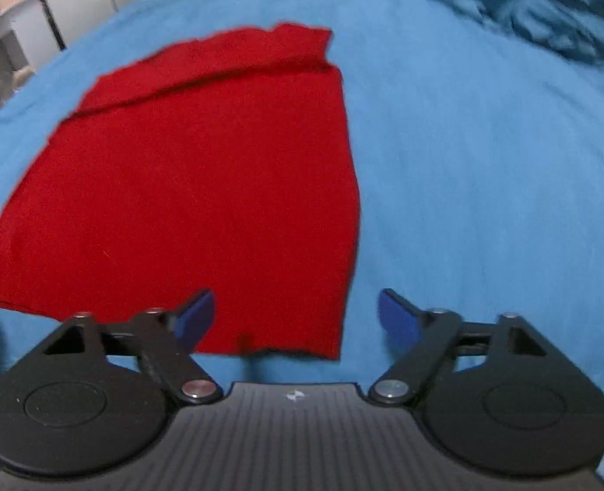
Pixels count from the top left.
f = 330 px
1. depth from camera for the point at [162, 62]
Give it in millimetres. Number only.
485
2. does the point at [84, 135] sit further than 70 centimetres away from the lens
No
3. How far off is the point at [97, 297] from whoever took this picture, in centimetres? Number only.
22.2
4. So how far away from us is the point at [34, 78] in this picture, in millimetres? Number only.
655
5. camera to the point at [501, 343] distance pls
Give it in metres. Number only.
0.071
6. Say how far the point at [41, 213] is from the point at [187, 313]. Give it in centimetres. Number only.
32.8
